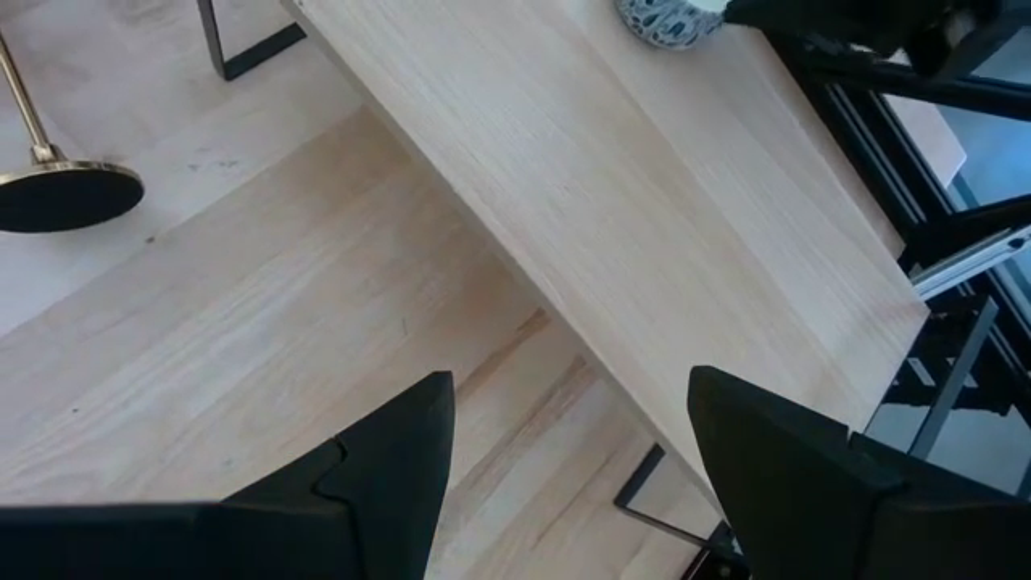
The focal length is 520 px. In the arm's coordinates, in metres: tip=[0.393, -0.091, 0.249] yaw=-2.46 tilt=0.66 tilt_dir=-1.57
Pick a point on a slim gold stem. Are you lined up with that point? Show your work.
Slim gold stem: at (29, 118)
Spot straight below the gripper: (366, 378)
Offset right in the picture ≈ -0.183 m
Offset up in the picture ≈ 0.142 m
Picture right, in the arm's axes = (cos(yaw), sin(yaw)) = (cos(-2.46), sin(-2.46)) = (-0.777, -0.630)
Picture up, in the arm's axes = (-sin(yaw), cos(yaw)) = (0.630, -0.777)
Move = offset right × picture right + offset up × picture up = -0.183 × (-0.777, -0.630) + 0.142 × (0.630, -0.777) = (0.232, 0.005) m
Target = tip + move = (0.393, -0.091) + (0.232, 0.005) = (0.625, -0.086) m
Distance to move = √(0.232² + 0.005²) = 0.232 m
Lined up (within 0.02 m)? 0.232 ≥ 0.02, so no
